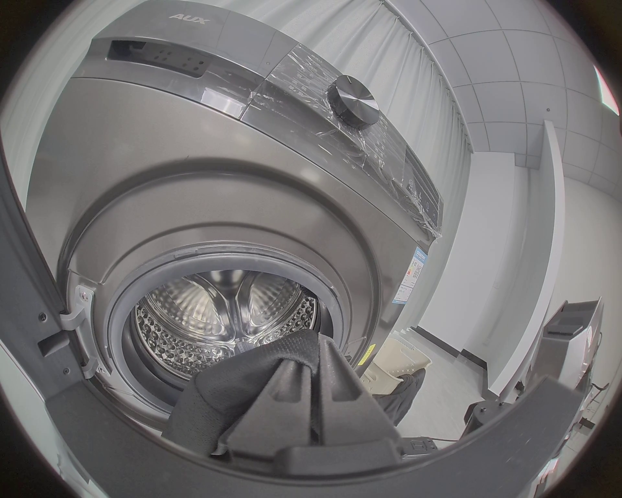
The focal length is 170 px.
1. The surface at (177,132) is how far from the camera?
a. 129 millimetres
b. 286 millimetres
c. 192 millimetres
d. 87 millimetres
d
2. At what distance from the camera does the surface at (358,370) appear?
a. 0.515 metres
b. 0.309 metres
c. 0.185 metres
b
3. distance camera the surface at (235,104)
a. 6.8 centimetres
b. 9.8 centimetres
b
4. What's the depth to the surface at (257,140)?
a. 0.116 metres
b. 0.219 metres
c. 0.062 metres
a
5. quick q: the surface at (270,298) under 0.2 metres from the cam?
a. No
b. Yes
a
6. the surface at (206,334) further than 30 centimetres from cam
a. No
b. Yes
b
